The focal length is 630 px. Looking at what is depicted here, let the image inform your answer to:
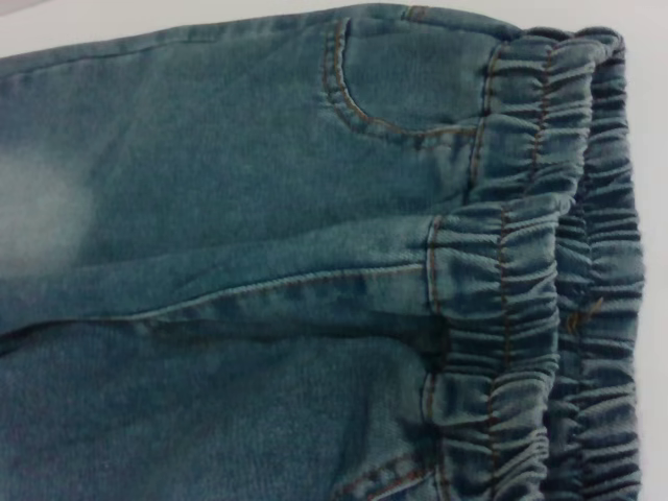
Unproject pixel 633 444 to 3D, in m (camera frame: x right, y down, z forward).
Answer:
(0.093, 0.062, 0.204)

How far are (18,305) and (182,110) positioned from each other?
125 mm

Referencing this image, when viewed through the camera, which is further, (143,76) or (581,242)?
(143,76)

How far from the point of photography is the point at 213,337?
10.34 inches

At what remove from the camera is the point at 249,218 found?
0.29 meters

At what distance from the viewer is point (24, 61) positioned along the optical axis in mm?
401

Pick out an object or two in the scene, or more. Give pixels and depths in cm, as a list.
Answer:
- stitched pocket (398,84): 28.4 cm

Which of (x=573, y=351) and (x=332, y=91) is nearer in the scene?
(x=573, y=351)

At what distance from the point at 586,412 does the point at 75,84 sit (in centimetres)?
32.4

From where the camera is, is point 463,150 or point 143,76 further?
point 143,76

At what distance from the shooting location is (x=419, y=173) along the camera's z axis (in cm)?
26.4

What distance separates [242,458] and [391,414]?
2.39 inches

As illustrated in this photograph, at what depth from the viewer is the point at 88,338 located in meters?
0.28

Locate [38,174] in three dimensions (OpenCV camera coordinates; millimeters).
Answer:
(-167, -43, 353)

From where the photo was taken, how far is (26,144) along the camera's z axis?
1.202 ft

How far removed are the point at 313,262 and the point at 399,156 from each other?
0.220 ft

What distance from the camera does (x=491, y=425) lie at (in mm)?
209

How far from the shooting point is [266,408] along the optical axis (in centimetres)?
24.4
